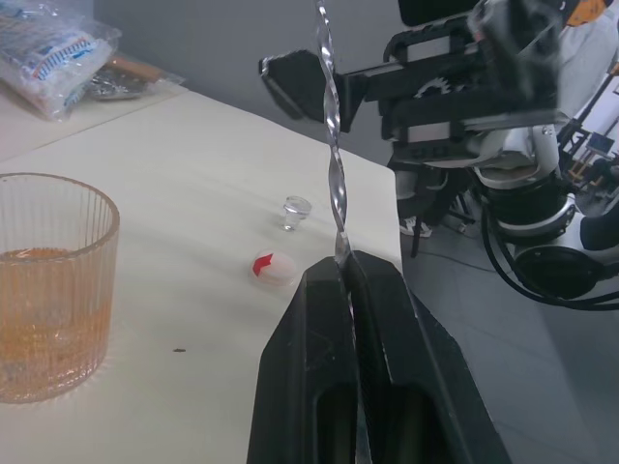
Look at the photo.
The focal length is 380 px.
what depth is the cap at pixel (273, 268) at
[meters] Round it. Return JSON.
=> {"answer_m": 0.33}
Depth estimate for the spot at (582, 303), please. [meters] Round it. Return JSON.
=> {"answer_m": 0.30}
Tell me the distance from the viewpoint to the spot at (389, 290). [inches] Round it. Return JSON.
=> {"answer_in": 3}
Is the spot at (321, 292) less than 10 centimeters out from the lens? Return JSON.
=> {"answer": true}
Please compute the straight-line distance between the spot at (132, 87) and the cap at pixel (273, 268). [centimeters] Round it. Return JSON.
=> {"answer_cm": 39}
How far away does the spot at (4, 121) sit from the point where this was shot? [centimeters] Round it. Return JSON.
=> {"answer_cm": 39}
